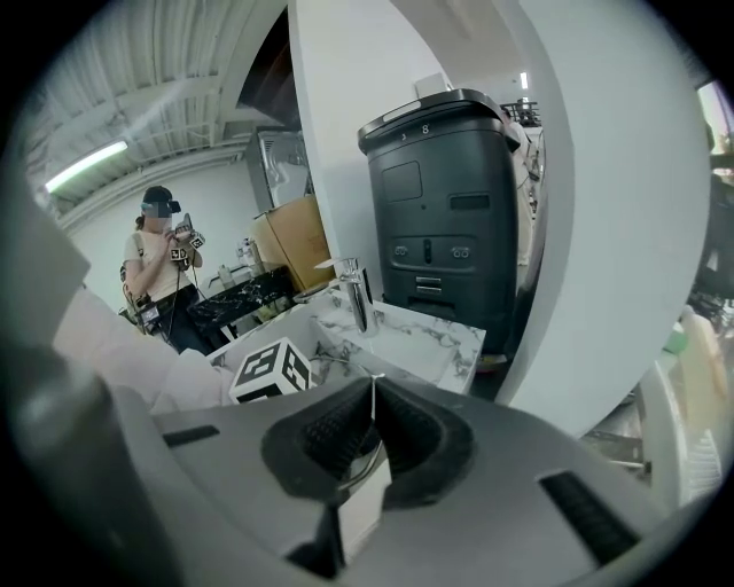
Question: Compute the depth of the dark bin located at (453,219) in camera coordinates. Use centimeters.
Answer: 49.1 centimeters

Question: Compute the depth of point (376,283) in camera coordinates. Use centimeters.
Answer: 104.6 centimeters

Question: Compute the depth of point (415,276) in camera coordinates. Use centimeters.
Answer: 67.4 centimeters

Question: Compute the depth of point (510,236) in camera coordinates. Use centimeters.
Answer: 44.9 centimeters

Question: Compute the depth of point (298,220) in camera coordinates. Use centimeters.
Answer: 75.5 centimeters

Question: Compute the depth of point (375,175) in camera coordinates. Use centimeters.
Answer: 59.9 centimeters

